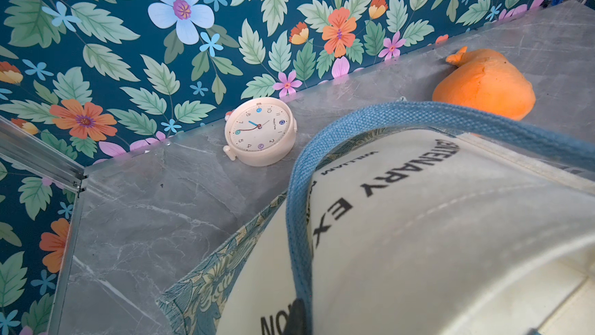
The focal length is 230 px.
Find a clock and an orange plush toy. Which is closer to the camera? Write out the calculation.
Clock: pixel (261, 125), depth: about 41.7 cm
Orange plush toy: pixel (487, 85), depth: about 31.9 cm
Comparison: 31.9 < 41.7
Closer to the camera: orange plush toy
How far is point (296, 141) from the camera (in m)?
0.432
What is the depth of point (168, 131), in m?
0.479
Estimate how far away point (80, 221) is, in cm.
41.2
